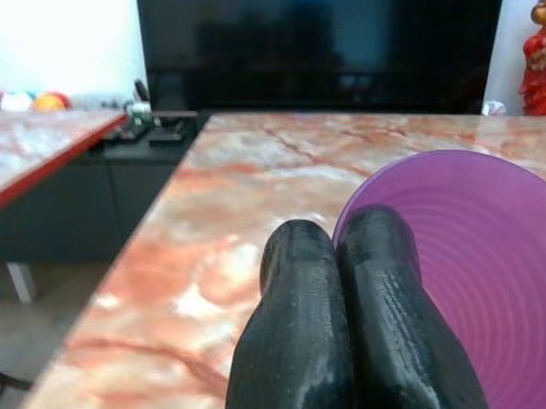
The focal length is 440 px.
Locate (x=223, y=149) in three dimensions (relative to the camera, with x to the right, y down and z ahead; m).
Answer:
(-0.081, -0.091, 0.726)

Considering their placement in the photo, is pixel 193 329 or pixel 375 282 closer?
pixel 375 282

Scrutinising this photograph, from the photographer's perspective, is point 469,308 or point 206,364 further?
point 206,364

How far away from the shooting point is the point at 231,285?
0.361m

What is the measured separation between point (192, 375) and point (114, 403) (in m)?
0.045

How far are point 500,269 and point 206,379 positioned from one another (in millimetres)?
197

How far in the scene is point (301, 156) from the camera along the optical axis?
2.224 feet

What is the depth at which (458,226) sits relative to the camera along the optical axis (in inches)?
5.24

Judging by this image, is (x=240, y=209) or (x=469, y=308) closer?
(x=469, y=308)

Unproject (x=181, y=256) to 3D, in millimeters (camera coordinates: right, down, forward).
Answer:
(-83, 48, 404)

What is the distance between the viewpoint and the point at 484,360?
0.126 meters

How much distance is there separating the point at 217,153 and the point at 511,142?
1.691 ft

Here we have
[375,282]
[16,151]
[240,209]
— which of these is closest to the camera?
[375,282]

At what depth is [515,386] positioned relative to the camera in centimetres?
11.5

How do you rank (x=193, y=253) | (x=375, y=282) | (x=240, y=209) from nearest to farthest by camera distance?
(x=375, y=282) → (x=193, y=253) → (x=240, y=209)

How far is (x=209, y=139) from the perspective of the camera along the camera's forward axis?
2.547 feet

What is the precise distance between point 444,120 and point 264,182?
0.511 meters

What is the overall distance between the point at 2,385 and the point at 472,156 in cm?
144.1

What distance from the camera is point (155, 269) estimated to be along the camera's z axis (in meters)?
0.384

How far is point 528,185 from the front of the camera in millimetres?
119

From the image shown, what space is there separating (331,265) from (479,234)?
73mm

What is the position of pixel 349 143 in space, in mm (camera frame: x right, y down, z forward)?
(132, -105, 745)

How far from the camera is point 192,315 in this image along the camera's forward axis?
325mm
